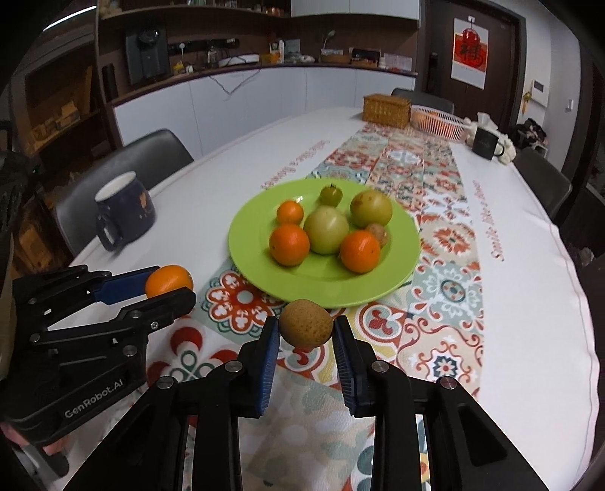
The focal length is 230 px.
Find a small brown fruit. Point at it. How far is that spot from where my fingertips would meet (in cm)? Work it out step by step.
Where the fingertips would meet: pixel (308, 324), depth ≈ 12.9 cm
Small brown fruit: pixel (305, 323), depth ≈ 11.1 cm
Forward = object depth - fingertip depth = 11.1 - 12.9 = -1.8 cm
Right of the fingertips ≈ -0.2 cm
Down from the fingertips ≈ -0.6 cm
Total distance = √(forward² + right² + down²) = √((-1.8)² + (-0.2)² + (-0.6)²) = 1.9 cm
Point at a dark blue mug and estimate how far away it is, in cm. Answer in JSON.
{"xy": [123, 212], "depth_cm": 24.7}
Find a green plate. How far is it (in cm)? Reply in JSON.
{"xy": [249, 261], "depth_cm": 22.7}
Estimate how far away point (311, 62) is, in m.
1.421
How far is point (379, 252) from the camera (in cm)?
21.5
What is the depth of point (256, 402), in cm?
6.3
